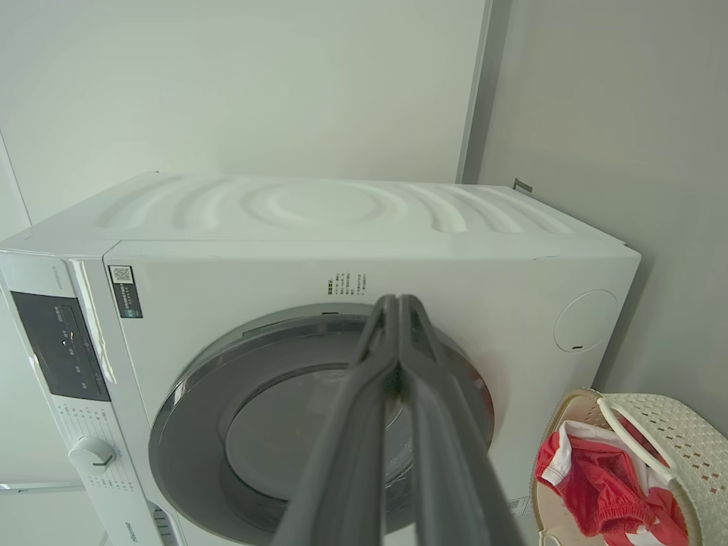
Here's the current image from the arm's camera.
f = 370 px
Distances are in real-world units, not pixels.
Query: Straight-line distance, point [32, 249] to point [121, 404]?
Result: 172 millimetres
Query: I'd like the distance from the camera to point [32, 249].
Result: 313 millimetres
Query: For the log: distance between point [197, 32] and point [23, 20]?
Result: 314 millimetres
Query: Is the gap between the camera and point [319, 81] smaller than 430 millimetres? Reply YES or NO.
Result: NO
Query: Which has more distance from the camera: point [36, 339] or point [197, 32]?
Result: Point [197, 32]
